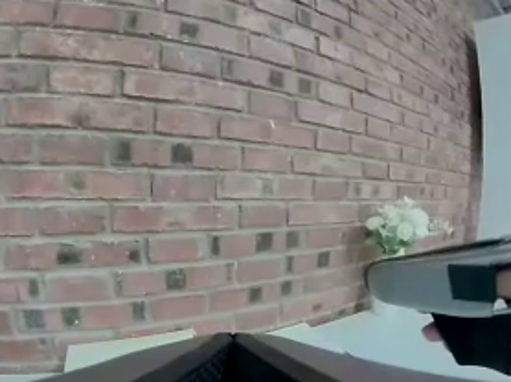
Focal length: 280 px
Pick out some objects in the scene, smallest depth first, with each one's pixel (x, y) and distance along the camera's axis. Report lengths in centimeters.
- white strip: [81, 355]; 40.9 cm
- white flower bouquet: [396, 226]; 61.6 cm
- white strip: [302, 333]; 62.2 cm

